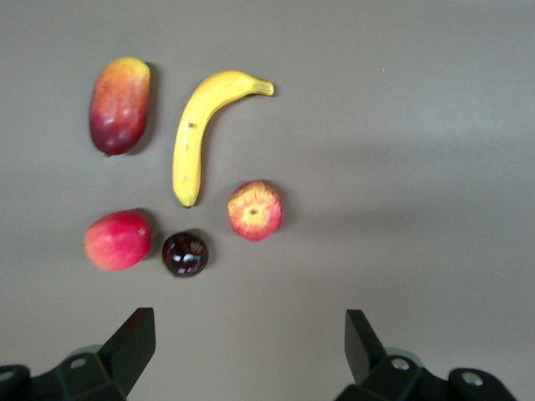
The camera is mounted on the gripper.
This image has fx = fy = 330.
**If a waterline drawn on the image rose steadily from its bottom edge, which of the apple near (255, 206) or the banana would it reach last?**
the banana

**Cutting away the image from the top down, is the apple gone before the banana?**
no

